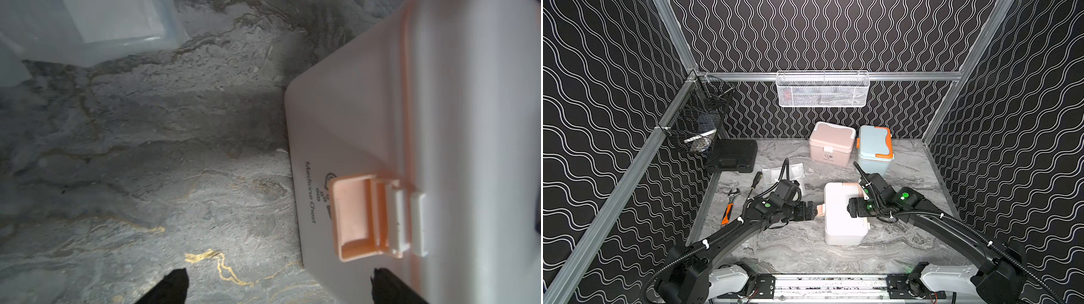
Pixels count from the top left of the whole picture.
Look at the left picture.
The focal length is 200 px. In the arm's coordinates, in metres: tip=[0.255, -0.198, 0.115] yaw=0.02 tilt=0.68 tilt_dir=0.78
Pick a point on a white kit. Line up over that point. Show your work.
White kit: at (464, 124)
Going straight down, the gripper lands at: (224, 225)
Error right in the picture ≈ 0.063 m
Error up in the picture ≈ 0.069 m
Picture right, in the arm's axes = (cos(yaw), sin(yaw)) = (cos(0.02), sin(0.02)) = (1.000, 0.020)
Picture up, in the arm's axes = (-sin(yaw), cos(yaw)) = (-0.020, 1.000)
Move = error right · picture right + error up · picture up = 0.063 · (1.000, 0.020) + 0.069 · (-0.020, 1.000) = (0.062, 0.070) m
Target = tip + move = (0.255, -0.198) + (0.062, 0.070) = (0.317, -0.128) m
Distance to move = √(0.062² + 0.070²) = 0.094 m
Lined up before the move (within 0.02 m)? 0.094 ≥ 0.02, so no
